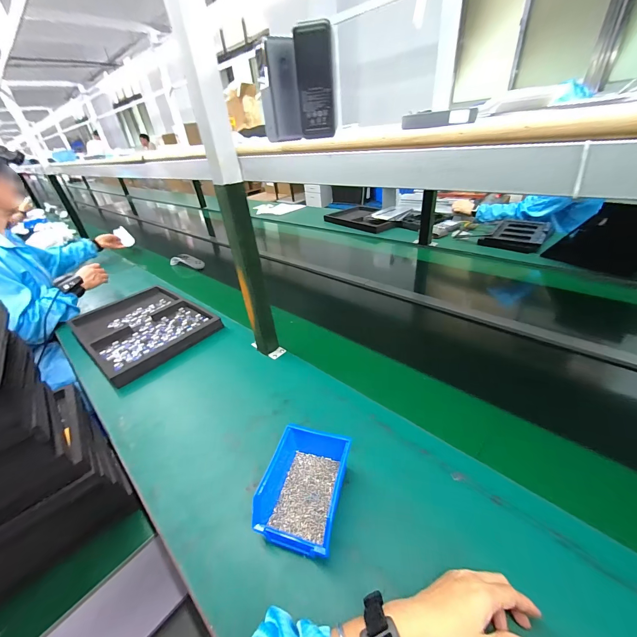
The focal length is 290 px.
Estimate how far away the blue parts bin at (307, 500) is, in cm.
43.0
